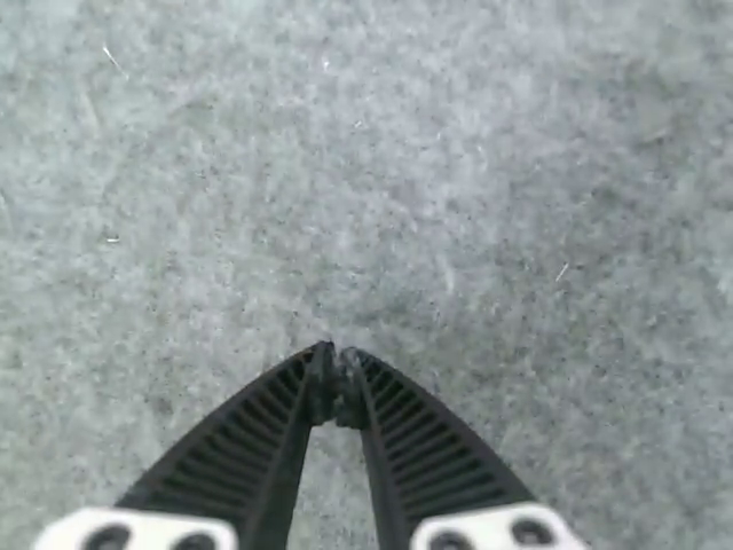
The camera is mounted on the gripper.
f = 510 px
The spot at pixel (x=449, y=415) appears at a camera distance of 10.3 cm.
Ranking the spot at pixel (x=138, y=227) and the spot at pixel (x=215, y=495) by depth, the farther comes out as the spot at pixel (x=138, y=227).
Measured in 3D, the distance from the spot at pixel (x=456, y=465) to the spot at pixel (x=215, y=495) is 4.0 cm.
The spot at pixel (x=99, y=237) lies at roughly 14.5 cm from the camera.
